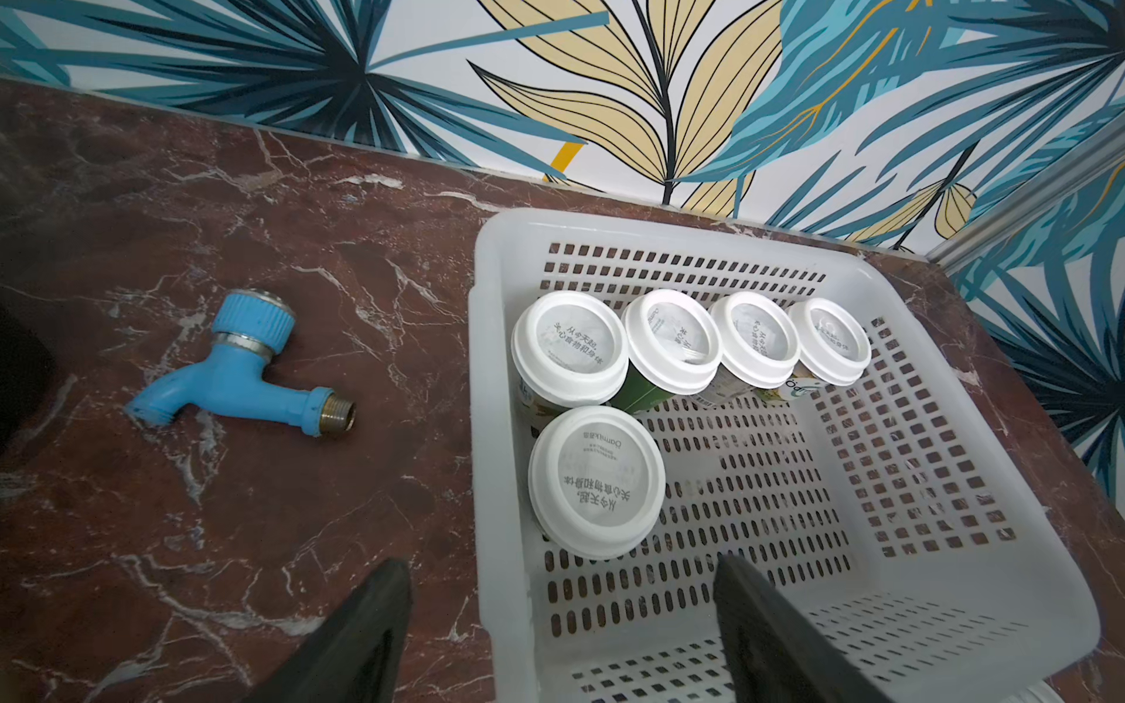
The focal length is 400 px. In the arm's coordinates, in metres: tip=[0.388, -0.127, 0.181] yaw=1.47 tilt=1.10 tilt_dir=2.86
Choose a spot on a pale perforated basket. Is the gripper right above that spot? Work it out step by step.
Pale perforated basket: at (487, 425)
Where the gripper would land: (507, 595)
Gap right in the picture: about -0.013 m
Gap up in the picture: about 0.059 m
Picture right, in the arm's axes = (cos(yaw), sin(yaw)) = (cos(1.47), sin(1.47)) = (0.101, 0.995)
Picture up, in the arm's axes = (-sin(yaw), cos(yaw)) = (-0.995, 0.101)
Move = gap right * picture right + gap up * picture up = -0.013 * (0.101, 0.995) + 0.059 * (-0.995, 0.101) = (-0.060, -0.007) m
New position = tip + move = (0.388, -0.127) + (-0.060, -0.007) = (0.328, -0.134) m
Distance to move = sqrt((-0.060)^2 + (-0.007)^2) = 0.060 m
Lined up (within 0.02 m)? 0.060 >= 0.02, so no
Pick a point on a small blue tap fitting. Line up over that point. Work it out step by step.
Small blue tap fitting: at (237, 371)
Where the gripper would land: (507, 595)
Gap right in the picture: about -0.148 m
Gap up in the picture: about 0.108 m
Picture right, in the arm's axes = (cos(yaw), sin(yaw)) = (cos(1.47), sin(1.47)) = (0.101, 0.995)
Picture up, in the arm's axes = (-sin(yaw), cos(yaw)) = (-0.995, 0.101)
Move = gap right * picture right + gap up * picture up = -0.148 * (0.101, 0.995) + 0.108 * (-0.995, 0.101) = (-0.122, -0.136) m
New position = tip + move = (0.388, -0.127) + (-0.122, -0.136) = (0.266, -0.263) m
Distance to move = sqrt((-0.122)^2 + (-0.136)^2) = 0.183 m
Lined up to begin with (within 0.02 m)? 0.183 >= 0.02, so no
